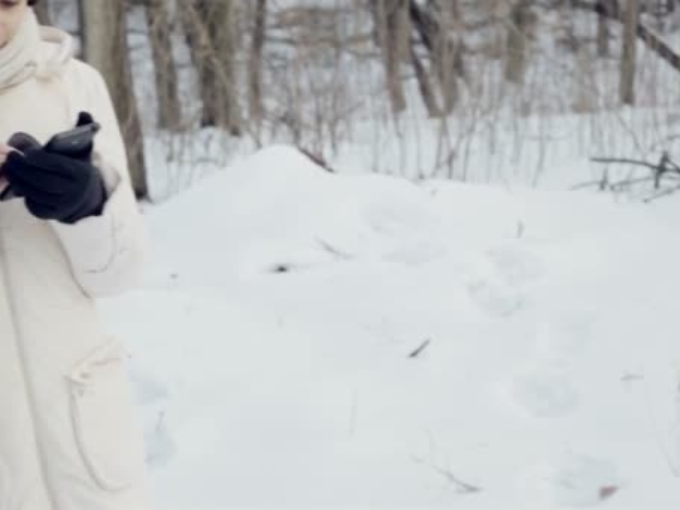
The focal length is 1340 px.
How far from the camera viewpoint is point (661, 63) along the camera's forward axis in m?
10.4

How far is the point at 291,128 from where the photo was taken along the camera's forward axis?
8.82 m

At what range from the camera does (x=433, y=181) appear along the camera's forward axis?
5.55 metres

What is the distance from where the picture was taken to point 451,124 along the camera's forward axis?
8.82 meters

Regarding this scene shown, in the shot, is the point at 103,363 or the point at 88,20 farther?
the point at 88,20

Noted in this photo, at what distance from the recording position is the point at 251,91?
32.8 ft

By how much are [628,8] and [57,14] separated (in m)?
7.66

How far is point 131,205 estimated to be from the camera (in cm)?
194

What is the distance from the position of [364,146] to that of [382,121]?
0.25 meters

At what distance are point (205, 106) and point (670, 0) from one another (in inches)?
247

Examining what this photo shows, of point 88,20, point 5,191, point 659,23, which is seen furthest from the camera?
point 659,23

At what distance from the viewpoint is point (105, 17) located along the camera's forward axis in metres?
8.09

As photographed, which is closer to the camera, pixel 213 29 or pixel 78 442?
pixel 78 442

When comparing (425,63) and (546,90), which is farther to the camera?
(425,63)

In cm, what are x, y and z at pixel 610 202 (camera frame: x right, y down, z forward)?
(114, -22, 561)

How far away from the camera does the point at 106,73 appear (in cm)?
826

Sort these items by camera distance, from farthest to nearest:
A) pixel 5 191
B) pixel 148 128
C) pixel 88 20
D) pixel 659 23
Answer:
pixel 659 23, pixel 148 128, pixel 88 20, pixel 5 191

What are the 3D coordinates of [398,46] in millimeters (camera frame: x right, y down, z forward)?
(463, -1636, 10518)

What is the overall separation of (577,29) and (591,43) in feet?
8.19

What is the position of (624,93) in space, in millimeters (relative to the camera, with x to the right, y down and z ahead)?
(1960, -1117, 9209)

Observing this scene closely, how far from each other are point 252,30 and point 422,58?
294cm

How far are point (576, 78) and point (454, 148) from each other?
5.32 ft

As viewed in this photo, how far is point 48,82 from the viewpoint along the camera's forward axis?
197 cm
